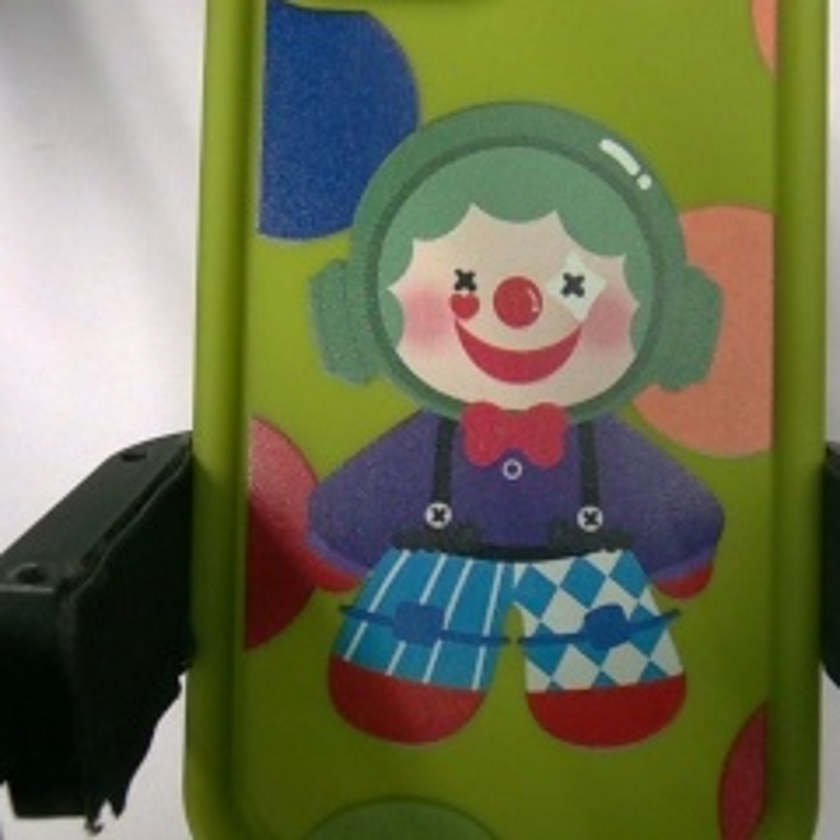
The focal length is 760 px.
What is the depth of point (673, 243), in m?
0.079
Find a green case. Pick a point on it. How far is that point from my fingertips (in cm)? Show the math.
Where the fingertips would meet: at (483, 464), depth ≈ 11.2 cm
Green case: at (509, 439), depth ≈ 7.8 cm
Ahead = object depth - fingertip depth = 7.8 - 11.2 = -3.4 cm
Right of the fingertips ≈ 0.0 cm
Down from the fingertips ≈ -0.5 cm
Straight-line distance = sqrt(ahead^2 + right^2 + down^2) = sqrt((-3.4)^2 + 0.0^2 + (-0.5)^2) = 3.4 cm
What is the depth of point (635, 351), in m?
0.079
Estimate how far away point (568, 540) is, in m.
0.078
